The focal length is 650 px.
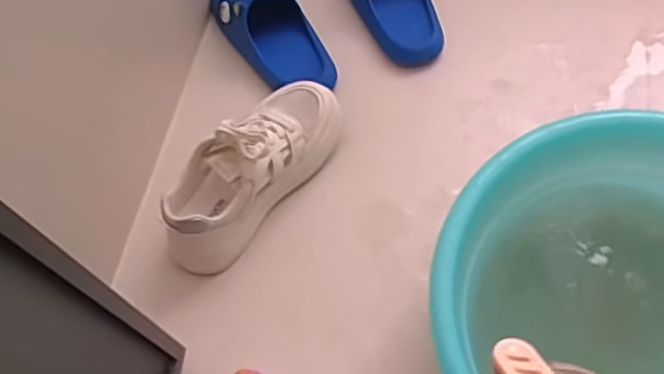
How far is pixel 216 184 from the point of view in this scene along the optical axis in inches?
29.38

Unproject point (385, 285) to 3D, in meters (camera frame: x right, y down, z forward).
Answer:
(0.058, 0.106, 0.708)

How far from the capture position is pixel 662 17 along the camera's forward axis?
887 millimetres

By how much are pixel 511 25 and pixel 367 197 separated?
35.6cm

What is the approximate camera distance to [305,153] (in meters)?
0.748

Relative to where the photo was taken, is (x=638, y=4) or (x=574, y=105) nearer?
(x=574, y=105)

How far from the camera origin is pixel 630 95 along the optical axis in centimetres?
81.0

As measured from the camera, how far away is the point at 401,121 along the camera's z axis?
0.818 m

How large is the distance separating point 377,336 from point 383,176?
0.627 ft

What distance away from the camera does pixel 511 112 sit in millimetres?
795

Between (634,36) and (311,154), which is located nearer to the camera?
(311,154)

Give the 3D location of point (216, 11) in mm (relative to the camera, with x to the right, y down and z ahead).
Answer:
(-158, -240, 903)

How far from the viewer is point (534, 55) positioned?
2.825ft

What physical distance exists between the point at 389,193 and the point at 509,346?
318mm

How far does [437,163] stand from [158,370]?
38.6 cm

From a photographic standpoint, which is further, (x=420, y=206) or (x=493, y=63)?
(x=493, y=63)

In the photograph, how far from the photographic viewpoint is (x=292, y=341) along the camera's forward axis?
2.340 feet

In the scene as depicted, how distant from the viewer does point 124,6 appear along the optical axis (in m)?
0.863

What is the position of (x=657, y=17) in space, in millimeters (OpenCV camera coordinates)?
(454, -236, 889)

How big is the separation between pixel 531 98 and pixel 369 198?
244mm

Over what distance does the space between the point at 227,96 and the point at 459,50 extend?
12.44 inches
